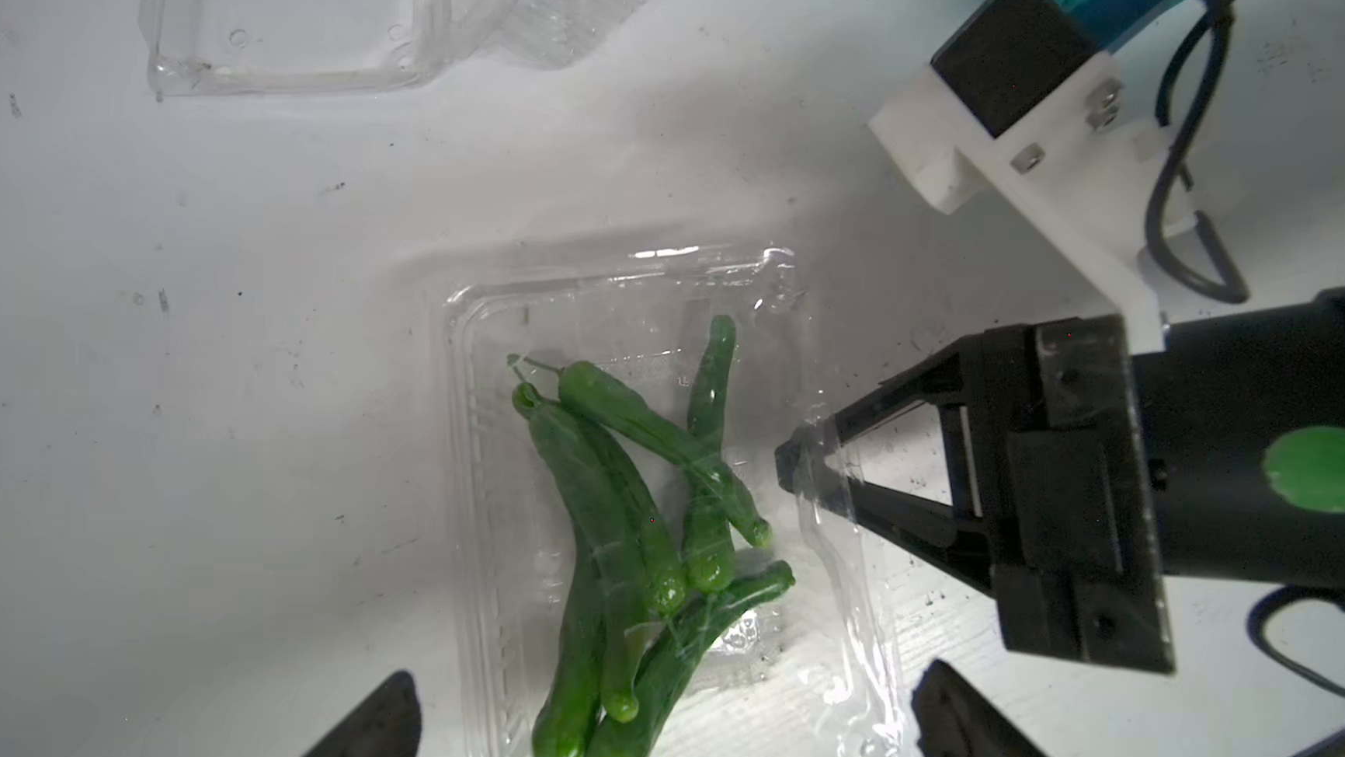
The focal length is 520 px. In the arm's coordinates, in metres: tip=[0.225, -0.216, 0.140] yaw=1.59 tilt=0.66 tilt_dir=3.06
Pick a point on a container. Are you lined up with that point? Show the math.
Container: at (777, 749)
Spot straight below the gripper: (638, 612)
Error right in the picture ≈ 0.060 m
Error up in the picture ≈ -0.060 m
Picture right, in the arm's axes = (cos(yaw), sin(yaw)) = (cos(1.59), sin(1.59)) = (-0.019, 1.000)
Picture up, in the arm's axes = (-sin(yaw), cos(yaw)) = (-1.000, -0.019)
Move = error right × picture right + error up × picture up = 0.060 × (-0.019, 1.000) + (-0.060) × (-1.000, -0.019) = (0.059, 0.061) m
New position = tip + move = (0.225, -0.216) + (0.059, 0.061) = (0.284, -0.155) m
Length of the move = √(0.059² + 0.061²) = 0.085 m
Lined up (within 0.02 m)? 0.085 ≥ 0.02, so no
